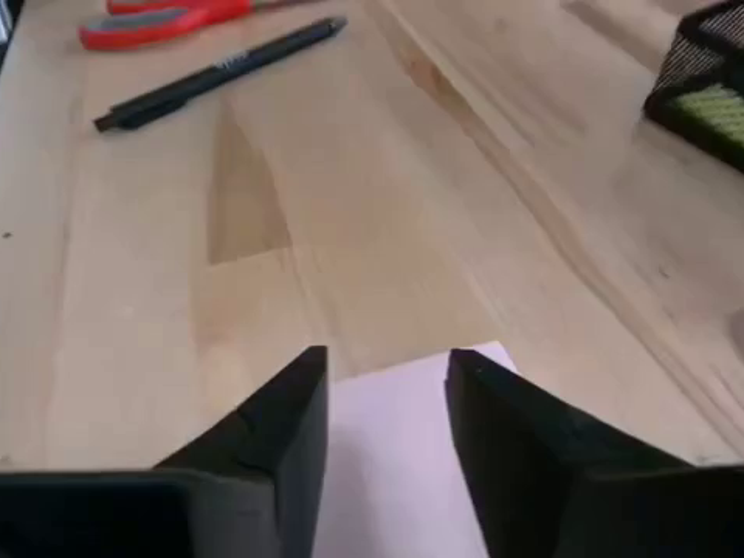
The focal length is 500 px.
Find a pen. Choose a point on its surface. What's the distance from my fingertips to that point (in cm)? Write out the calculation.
Where the fingertips would meet: pixel (394, 365), depth ≈ 10.9 cm
Pen: pixel (220, 70), depth ≈ 25.5 cm
Ahead = object depth − fingertip depth = 25.5 − 10.9 = 14.6 cm
Right of the fingertips ≈ -7.4 cm
Down from the fingertips ≈ -12.5 cm
Total distance = √(ahead² + right² + down²) = √(14.6² + (-7.4)² + (-12.5)²) = 20.6 cm
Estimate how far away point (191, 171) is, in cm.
21.3
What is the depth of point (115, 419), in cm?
14.1
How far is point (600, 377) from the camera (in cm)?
13.7
